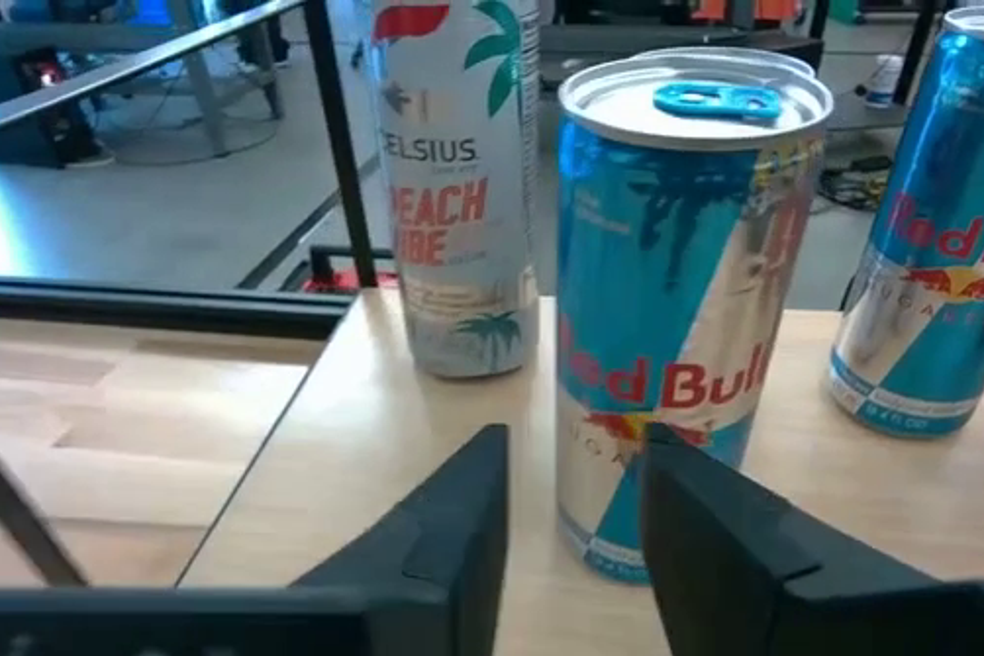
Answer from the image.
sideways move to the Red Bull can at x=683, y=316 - right: 0.022 m
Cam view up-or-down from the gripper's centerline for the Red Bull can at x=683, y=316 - up
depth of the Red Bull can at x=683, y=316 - 0.128 m
